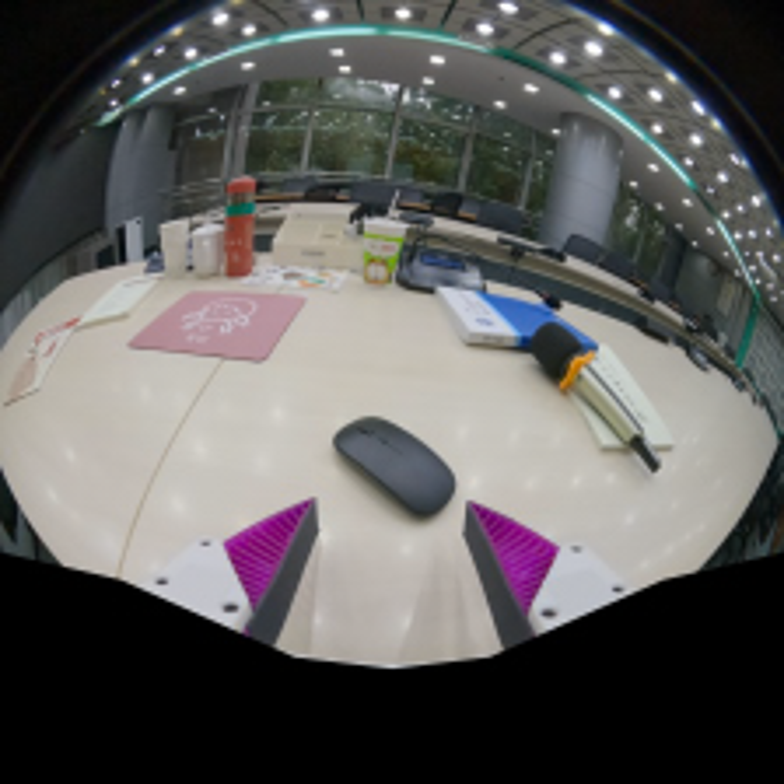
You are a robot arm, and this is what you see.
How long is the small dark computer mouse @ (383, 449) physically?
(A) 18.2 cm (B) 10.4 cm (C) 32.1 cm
B
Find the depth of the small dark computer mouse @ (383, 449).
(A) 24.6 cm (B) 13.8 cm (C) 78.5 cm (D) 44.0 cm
A
